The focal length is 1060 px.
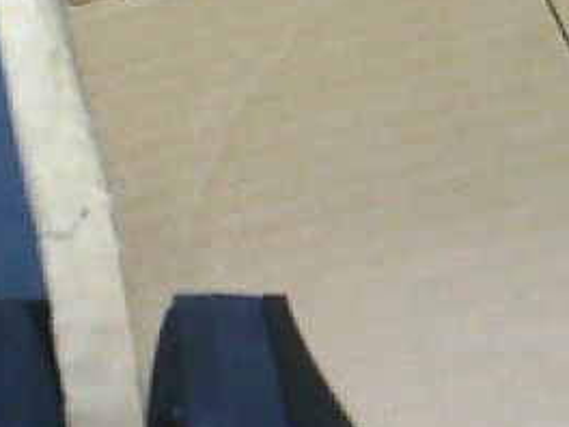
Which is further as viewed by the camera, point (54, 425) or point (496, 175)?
point (496, 175)

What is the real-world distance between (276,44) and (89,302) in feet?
0.78

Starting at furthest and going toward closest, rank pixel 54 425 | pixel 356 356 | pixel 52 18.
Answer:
pixel 356 356, pixel 52 18, pixel 54 425

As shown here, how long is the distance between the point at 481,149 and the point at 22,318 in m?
0.24

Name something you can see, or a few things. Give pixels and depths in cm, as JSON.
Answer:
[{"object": "carton", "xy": [363, 218], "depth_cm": 30.8}]

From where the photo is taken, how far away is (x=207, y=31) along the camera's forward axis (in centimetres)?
32.2

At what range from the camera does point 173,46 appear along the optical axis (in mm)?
319

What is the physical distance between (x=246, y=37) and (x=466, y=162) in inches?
2.86

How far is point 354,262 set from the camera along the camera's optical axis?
0.30 metres

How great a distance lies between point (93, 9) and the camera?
0.33 meters

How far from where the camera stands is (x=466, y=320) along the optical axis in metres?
0.30

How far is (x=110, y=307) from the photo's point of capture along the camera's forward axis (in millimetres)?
93

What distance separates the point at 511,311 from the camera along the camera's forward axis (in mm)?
304

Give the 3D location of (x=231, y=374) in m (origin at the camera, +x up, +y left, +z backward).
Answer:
(-0.013, 0.005, -0.093)

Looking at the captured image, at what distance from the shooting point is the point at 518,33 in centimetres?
33.2

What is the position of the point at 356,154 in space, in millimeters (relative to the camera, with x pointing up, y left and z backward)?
(17, -21, -315)
